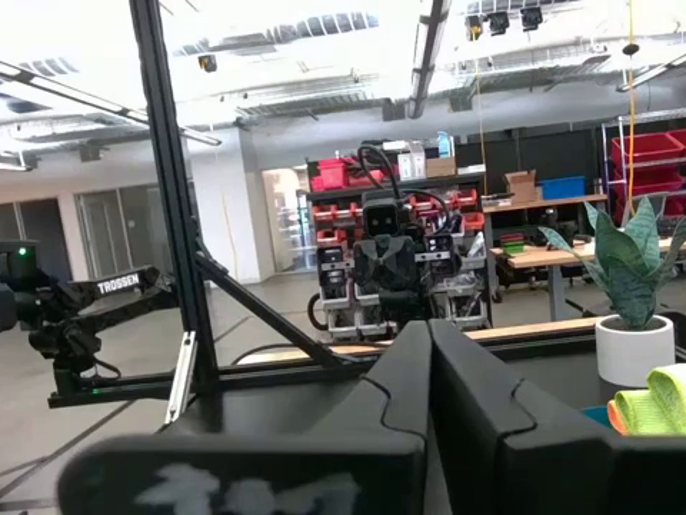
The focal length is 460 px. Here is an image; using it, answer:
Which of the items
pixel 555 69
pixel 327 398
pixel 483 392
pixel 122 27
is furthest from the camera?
pixel 555 69

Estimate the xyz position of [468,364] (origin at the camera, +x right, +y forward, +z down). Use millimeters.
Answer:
(22, 78, 18)

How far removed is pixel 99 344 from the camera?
886mm

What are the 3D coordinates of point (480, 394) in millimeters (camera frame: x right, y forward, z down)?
(21, 68, 20)

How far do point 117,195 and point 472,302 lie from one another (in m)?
4.314

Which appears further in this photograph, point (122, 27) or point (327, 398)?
point (122, 27)

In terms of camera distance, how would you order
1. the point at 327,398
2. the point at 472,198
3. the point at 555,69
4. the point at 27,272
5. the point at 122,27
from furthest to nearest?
the point at 555,69 > the point at 122,27 > the point at 472,198 > the point at 27,272 > the point at 327,398

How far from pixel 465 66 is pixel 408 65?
0.616 meters

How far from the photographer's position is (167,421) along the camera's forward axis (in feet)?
2.265

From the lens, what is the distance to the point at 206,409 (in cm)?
70.8

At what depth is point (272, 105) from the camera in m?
5.217

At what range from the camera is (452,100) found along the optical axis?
4983 millimetres

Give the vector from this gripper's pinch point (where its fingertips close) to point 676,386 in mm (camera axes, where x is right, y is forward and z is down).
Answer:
(219, 202, 74)

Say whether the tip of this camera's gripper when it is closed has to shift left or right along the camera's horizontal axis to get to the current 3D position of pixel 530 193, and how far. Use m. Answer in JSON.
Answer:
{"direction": "right", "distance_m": 1.589}

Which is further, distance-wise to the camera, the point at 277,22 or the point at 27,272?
the point at 277,22

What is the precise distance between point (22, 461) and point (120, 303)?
2.299 metres

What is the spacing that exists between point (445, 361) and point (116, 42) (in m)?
5.062

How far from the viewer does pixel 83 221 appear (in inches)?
205.47

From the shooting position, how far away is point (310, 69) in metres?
5.004

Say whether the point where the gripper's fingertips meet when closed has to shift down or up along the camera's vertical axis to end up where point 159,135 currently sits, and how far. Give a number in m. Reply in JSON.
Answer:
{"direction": "up", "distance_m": 0.212}

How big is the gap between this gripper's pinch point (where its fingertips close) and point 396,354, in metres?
0.026

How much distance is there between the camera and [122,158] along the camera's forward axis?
5.178 metres

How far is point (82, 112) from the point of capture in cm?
507.8

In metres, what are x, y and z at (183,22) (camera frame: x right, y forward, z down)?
(-1.368, 4.110, -2.036)

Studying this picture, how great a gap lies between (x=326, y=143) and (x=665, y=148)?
3273 millimetres

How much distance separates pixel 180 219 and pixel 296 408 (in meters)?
0.346

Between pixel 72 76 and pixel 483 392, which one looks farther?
pixel 72 76
